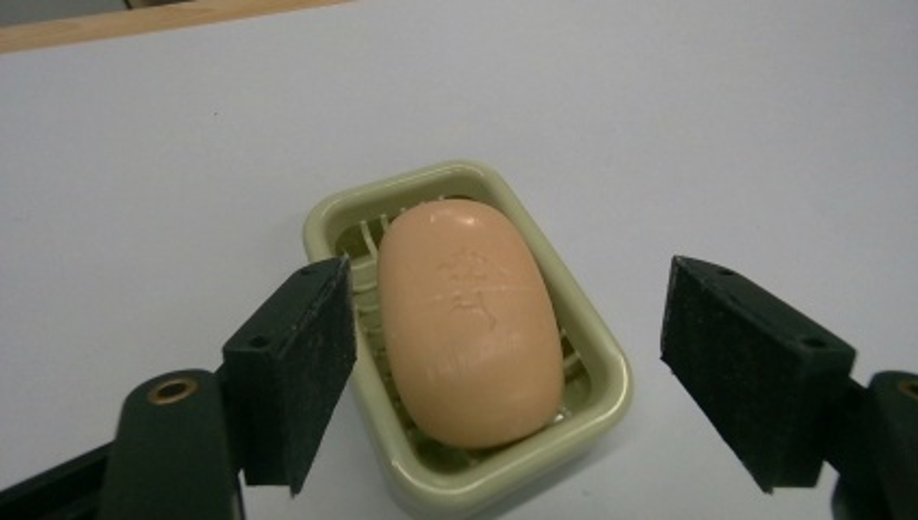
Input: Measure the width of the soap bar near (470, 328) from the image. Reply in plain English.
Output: The soap bar near (470, 328) has a width of 5.4cm.
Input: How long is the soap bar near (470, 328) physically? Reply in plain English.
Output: The overall length of the soap bar near (470, 328) works out to 8.4cm.
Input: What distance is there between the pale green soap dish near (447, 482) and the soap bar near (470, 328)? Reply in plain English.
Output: distance from the pale green soap dish near (447, 482) to the soap bar near (470, 328) is roughly 4.3cm
